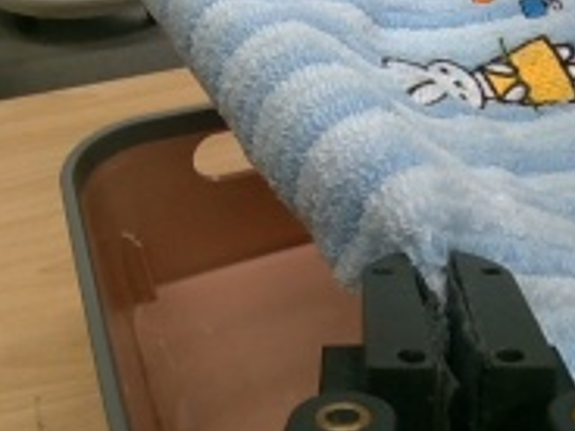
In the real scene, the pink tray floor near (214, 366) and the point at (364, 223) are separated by 18.7 cm, point to point.
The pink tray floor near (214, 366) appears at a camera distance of 30.0 cm.
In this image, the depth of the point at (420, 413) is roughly 7.7 cm.
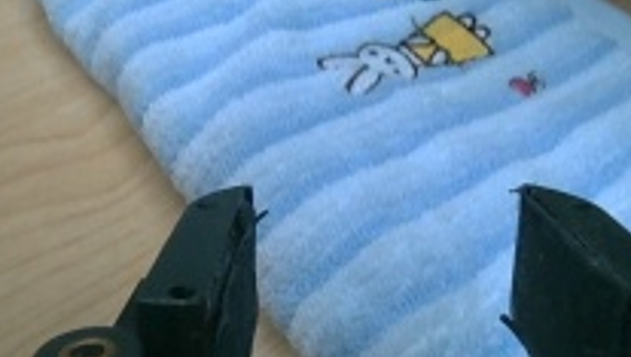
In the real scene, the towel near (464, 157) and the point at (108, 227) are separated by 9.6 cm, point to point.
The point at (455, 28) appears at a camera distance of 21.2 cm.
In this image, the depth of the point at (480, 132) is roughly 17.9 cm.
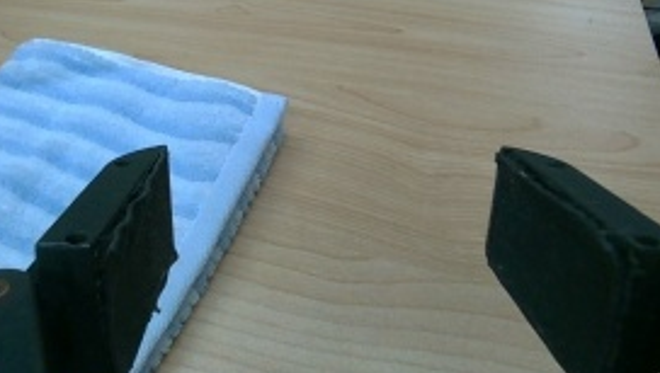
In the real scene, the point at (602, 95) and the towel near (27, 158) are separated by 26.9 cm, point to point.
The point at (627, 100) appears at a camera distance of 26.8 cm.
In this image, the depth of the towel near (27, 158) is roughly 20.8 cm.
